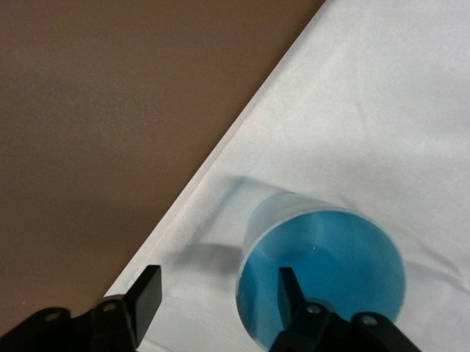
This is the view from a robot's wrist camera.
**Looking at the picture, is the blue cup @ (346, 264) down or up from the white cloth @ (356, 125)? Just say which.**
Down

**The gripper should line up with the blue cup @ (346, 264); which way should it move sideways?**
Right

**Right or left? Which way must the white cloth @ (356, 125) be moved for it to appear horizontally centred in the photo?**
Left

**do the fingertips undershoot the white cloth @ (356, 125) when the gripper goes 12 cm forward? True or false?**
False

